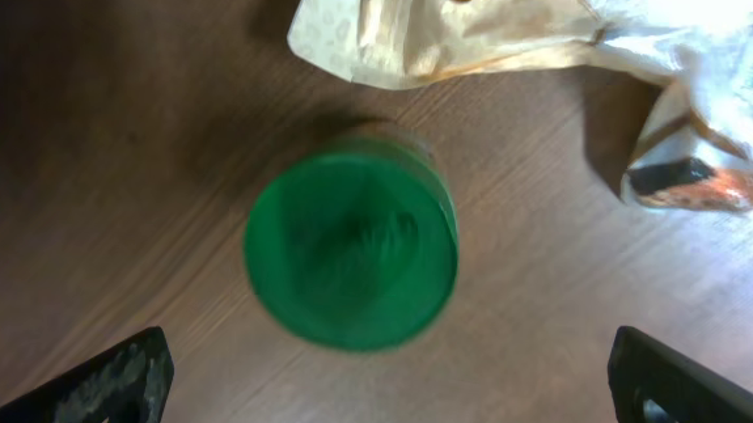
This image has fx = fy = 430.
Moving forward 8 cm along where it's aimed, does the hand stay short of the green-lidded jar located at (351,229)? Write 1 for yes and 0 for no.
0
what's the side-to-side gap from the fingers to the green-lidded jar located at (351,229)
left: 1.2 cm
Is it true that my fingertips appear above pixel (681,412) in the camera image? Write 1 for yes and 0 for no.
1
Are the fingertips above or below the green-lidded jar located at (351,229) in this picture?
below
